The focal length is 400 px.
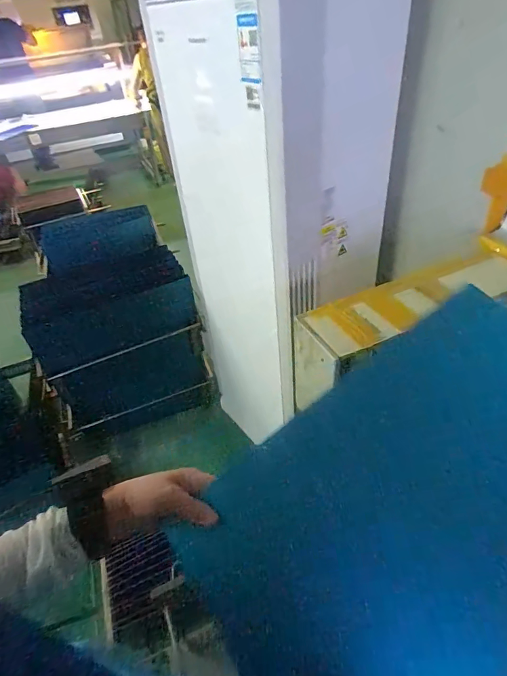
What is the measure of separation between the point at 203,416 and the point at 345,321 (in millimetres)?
1277

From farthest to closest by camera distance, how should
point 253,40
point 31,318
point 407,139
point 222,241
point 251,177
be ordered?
point 222,241
point 31,318
point 251,177
point 407,139
point 253,40

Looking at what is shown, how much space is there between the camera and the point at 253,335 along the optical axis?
73.34 inches

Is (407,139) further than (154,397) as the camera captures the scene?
No

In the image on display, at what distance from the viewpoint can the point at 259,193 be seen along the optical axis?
1.409 metres

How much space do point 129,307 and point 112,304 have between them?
0.227 ft

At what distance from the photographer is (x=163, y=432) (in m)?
1.846

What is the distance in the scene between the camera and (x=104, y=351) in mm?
1579

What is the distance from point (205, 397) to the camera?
1.872m

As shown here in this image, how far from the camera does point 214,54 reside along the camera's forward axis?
0.882 meters

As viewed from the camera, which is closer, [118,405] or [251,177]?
[251,177]

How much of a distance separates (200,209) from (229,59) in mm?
743

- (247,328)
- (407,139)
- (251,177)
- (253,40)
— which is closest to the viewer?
(253,40)

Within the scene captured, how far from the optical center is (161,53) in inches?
40.84

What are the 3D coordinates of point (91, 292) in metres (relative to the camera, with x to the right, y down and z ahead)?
(-0.626, -0.174, 1.552)

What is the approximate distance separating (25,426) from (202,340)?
810 millimetres

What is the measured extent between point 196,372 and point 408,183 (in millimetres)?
1151

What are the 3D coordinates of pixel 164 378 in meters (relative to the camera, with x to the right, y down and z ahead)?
(-0.398, 0.180, 1.795)

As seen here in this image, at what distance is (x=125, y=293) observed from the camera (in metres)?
1.536

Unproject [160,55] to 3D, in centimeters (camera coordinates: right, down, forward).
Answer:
(-23.9, -73.2, 104.1)

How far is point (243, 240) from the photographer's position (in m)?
1.652

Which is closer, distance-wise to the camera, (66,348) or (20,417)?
(66,348)

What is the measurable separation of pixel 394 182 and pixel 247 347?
0.961 meters
